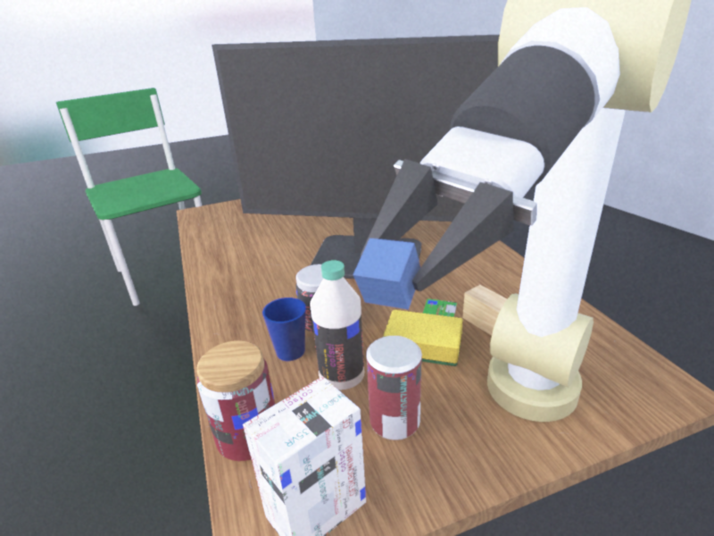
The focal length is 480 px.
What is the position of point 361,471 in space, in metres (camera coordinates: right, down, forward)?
(0.005, 0.216, 0.505)

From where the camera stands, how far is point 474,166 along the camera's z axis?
26.4cm

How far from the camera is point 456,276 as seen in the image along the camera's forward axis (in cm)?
93.3

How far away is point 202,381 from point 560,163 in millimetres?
448

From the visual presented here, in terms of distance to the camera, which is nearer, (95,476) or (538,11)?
(538,11)

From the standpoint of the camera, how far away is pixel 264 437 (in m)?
0.435

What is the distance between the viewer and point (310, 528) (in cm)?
48.0

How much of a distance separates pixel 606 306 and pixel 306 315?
1.674 metres

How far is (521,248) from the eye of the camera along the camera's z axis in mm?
2469

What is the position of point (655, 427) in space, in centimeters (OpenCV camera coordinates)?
(37.9, 20.2, 60.4)

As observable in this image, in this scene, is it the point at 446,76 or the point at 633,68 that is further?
the point at 446,76

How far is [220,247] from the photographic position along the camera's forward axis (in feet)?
3.575

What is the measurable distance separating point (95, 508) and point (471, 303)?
123.2cm

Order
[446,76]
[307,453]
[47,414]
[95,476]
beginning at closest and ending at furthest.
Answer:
[307,453] → [446,76] → [95,476] → [47,414]

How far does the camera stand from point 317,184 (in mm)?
940

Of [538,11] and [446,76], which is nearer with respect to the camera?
[538,11]

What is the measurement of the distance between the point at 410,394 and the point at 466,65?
1.766ft

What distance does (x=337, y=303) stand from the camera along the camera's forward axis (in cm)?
62.0

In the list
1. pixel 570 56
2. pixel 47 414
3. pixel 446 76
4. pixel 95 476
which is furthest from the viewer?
pixel 47 414

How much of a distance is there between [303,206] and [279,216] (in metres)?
0.261

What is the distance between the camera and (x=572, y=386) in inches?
24.57

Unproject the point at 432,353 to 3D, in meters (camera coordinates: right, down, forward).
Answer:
(0.113, 0.128, 0.714)

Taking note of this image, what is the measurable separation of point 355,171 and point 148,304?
5.395ft
